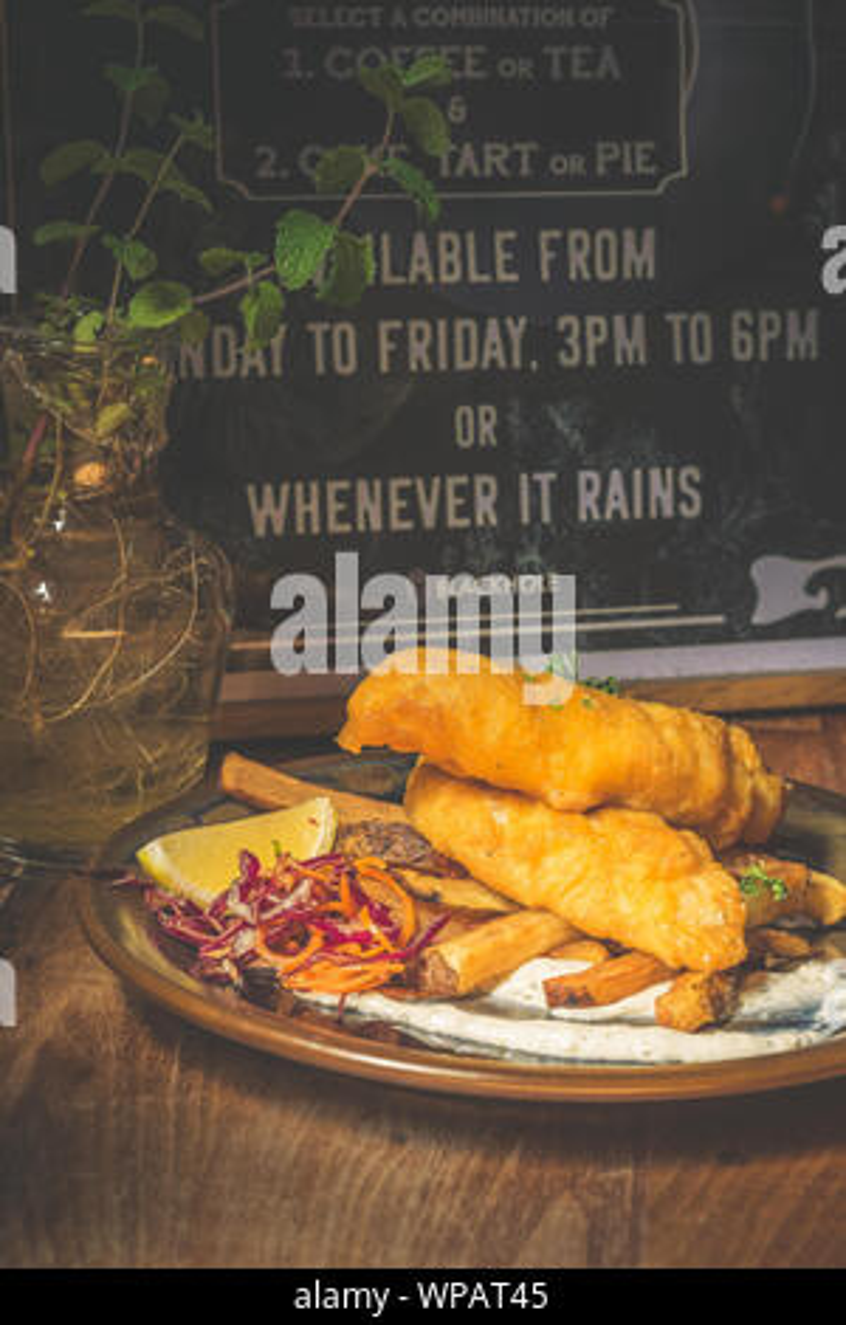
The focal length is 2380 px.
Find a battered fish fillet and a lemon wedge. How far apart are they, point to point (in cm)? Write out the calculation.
Battered fish fillet: pixel (571, 742), depth: about 75.1 cm
Lemon wedge: pixel (227, 841), depth: about 78.2 cm
Gap across the image: about 11.6 cm
Depth gap = 78.2 - 75.1 = 3.1 cm
Total distance = sqrt(gap across the image^2 + depth gap^2) = sqrt(11.6^2 + 3.1^2) = 12.0 cm
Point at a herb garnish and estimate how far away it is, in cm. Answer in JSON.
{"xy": [571, 675], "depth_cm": 80.6}
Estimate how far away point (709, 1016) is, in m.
0.678
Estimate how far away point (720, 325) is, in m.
1.000
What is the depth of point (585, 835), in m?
0.743
